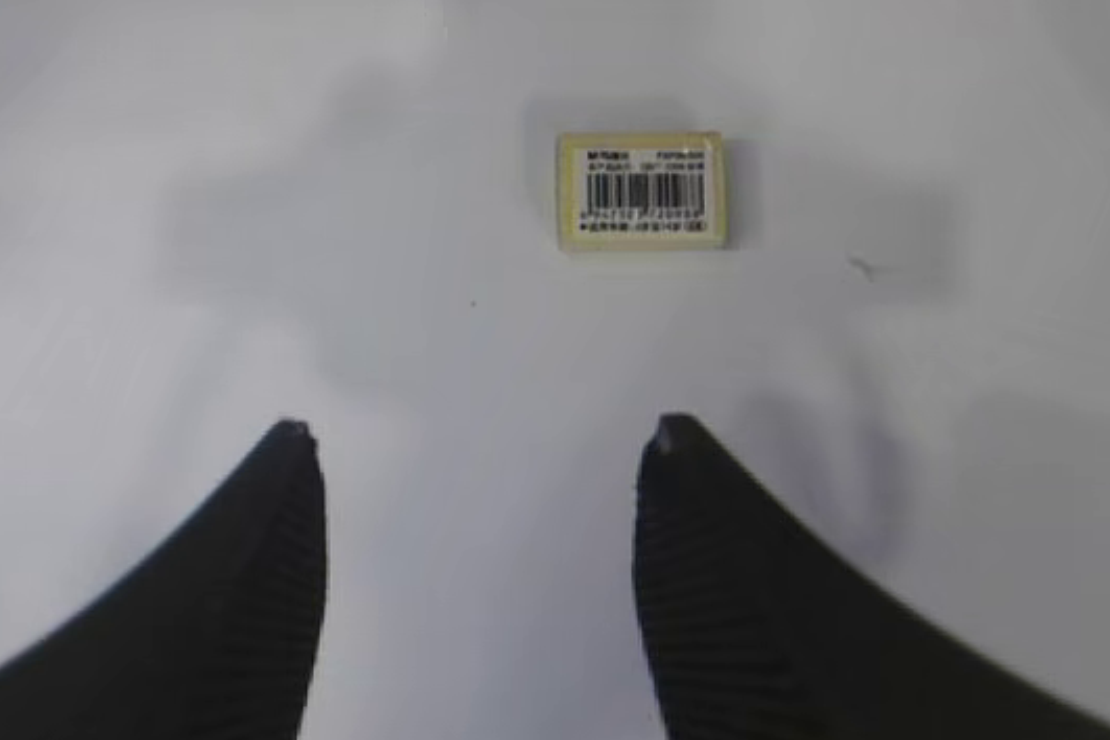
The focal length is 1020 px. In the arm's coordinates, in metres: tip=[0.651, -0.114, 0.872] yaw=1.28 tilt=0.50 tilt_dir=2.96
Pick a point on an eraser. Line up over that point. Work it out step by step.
Eraser: at (634, 189)
Going straight down, the gripper lands at: (490, 387)
Gap right in the image ≈ 0.029 m
Gap up in the image ≈ 0.039 m
Image right, in the arm's axes = (cos(yaw), sin(yaw)) = (cos(1.28), sin(1.28)) = (0.287, 0.958)
Image up, in the arm's axes = (-sin(yaw), cos(yaw)) = (-0.958, 0.287)
Move = gap right × image right + gap up × image up = 0.029 × (0.287, 0.958) + 0.039 × (-0.958, 0.287) = (-0.029, 0.039) m
Goal = tip + move = (0.651, -0.114) + (-0.029, 0.039) = (0.622, -0.075) m
Distance to move = √((-0.029)² + 0.039²) = 0.049 m
Lined up before the move (within 0.02 m)? 0.049 ≥ 0.02, so no
